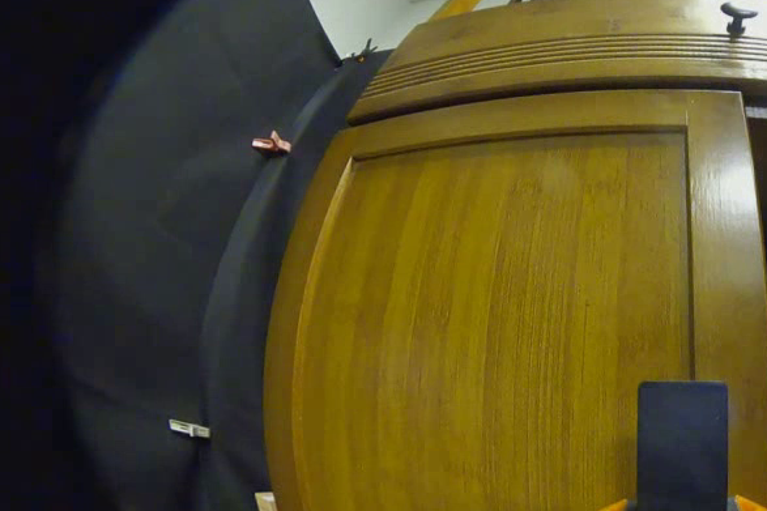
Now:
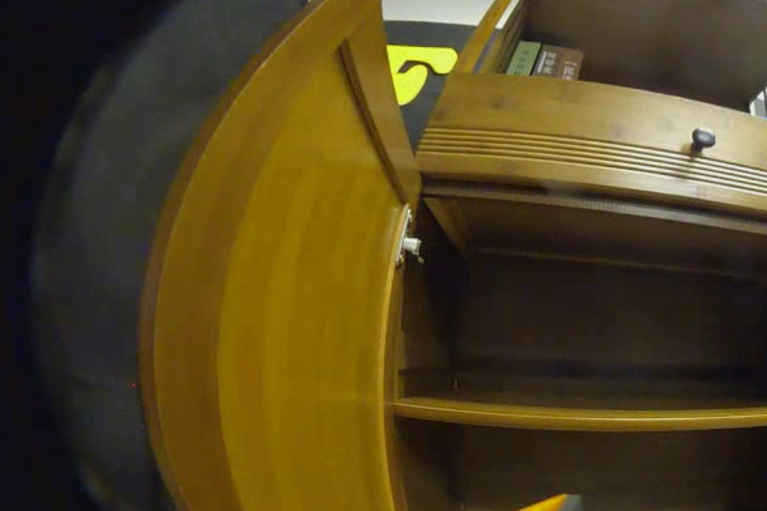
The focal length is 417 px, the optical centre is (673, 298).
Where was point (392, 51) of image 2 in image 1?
hidden
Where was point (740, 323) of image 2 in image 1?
out of view
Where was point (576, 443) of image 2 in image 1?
hidden
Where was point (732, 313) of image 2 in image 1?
out of view
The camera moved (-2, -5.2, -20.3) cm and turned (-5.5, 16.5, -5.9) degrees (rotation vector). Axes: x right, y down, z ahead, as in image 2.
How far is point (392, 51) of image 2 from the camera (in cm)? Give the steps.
In image 1: hidden, so can't triangulate
Estimated depth ≈ 69.7 cm
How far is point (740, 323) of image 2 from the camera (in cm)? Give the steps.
In image 1: out of view, so can't triangulate
Estimated depth ≈ 77.1 cm
